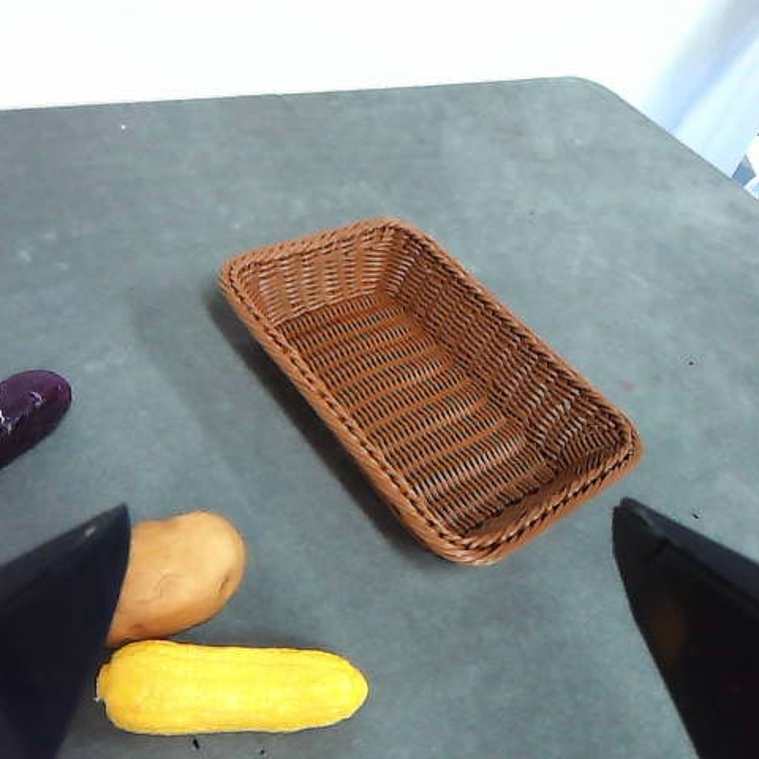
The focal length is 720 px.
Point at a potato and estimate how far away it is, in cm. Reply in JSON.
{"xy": [188, 557], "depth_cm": 37.4}
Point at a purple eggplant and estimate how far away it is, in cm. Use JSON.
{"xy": [19, 410], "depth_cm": 43.9}
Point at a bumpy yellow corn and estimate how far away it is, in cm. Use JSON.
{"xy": [160, 687], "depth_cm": 34.1}
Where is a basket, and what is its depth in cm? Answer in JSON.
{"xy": [465, 419], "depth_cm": 55.1}
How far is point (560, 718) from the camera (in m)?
0.420
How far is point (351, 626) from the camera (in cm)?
42.9
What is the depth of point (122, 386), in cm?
51.2
